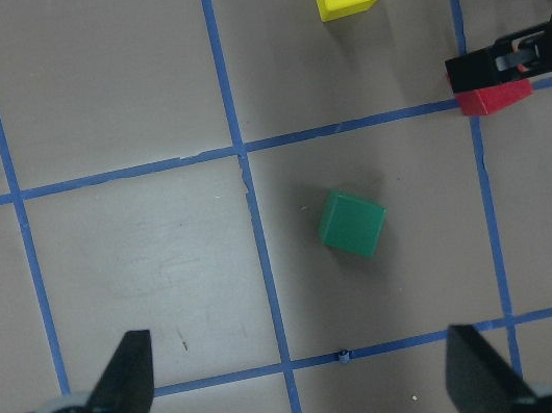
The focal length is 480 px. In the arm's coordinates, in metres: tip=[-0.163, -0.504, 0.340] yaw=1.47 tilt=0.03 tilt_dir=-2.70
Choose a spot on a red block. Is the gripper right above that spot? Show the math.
Red block: at (490, 100)
Spot straight below the gripper: (275, 194)
Offset right in the image ≈ 0.197 m
Offset up in the image ≈ 0.092 m
Image right, in the arm's axes = (cos(yaw), sin(yaw)) = (cos(1.47), sin(1.47)) = (0.101, 0.995)
Image up, in the arm's axes = (-sin(yaw), cos(yaw)) = (-0.995, 0.101)
Move = offset right × image right + offset up × image up = 0.197 × (0.101, 0.995) + 0.092 × (-0.995, 0.101) = (-0.072, 0.205) m
New position = tip + move = (-0.163, -0.504) + (-0.072, 0.205) = (-0.235, -0.299) m
Distance to move = √((-0.072)² + 0.205²) = 0.217 m
Lined up (within 0.02 m)? 0.217 ≥ 0.02, so no
